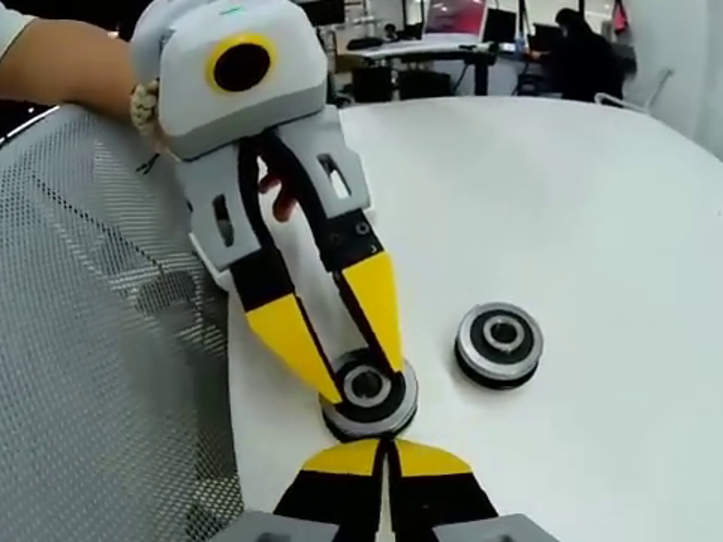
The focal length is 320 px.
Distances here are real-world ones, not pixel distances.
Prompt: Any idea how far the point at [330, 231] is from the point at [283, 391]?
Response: roughly 83 mm

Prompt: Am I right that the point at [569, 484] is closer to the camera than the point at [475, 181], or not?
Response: Yes

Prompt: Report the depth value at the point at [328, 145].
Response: Roughly 132 mm.

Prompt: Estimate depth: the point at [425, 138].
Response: Estimated at 370 mm.

